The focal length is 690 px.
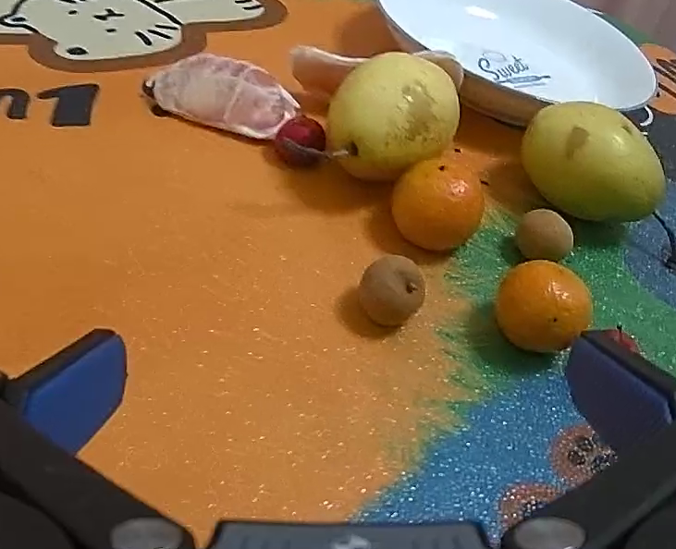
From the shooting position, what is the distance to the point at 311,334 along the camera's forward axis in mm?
271

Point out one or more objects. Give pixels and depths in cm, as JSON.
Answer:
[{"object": "empty white plate", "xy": [518, 42], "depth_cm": 49.2}]

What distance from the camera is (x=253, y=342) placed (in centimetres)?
26.3

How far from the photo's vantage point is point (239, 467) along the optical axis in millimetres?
224

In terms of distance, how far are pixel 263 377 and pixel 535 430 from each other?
0.11 metres

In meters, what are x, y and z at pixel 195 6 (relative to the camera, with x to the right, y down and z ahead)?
(-0.101, -0.186, 0.449)

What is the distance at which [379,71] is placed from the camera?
1.016 ft

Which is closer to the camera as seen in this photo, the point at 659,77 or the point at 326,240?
the point at 326,240

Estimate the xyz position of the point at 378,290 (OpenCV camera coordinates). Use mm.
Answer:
(16, 6, 268)

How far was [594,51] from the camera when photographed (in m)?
0.48

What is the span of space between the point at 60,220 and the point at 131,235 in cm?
3.3

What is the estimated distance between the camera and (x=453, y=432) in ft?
0.83

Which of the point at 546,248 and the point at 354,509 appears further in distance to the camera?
the point at 546,248

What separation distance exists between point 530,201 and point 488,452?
0.16 meters

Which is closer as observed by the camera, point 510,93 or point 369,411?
point 369,411

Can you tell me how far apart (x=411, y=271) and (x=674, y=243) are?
0.19 m

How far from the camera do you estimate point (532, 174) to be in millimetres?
347

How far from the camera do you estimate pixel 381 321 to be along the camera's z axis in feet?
0.90
